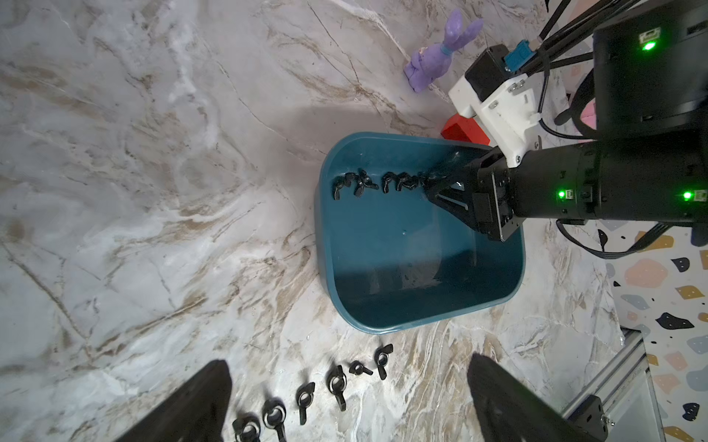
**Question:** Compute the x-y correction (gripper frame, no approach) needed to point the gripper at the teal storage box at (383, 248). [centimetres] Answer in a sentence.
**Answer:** To line the gripper up with the teal storage box at (383, 248) in its own frame, it should move 4 centimetres right and 6 centimetres down.

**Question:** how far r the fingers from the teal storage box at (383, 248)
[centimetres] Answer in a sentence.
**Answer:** I'd put it at 19 centimetres.

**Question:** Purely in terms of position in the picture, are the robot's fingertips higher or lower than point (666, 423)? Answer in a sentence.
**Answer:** In the picture, the robot's fingertips appear higher than point (666, 423).

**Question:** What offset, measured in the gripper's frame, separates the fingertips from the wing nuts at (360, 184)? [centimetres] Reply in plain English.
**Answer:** Should be 1 centimetre to the right, 1 centimetre up and 20 centimetres forward.

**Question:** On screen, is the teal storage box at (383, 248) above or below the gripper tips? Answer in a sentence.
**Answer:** The teal storage box at (383, 248) appears above the gripper tips in the image.

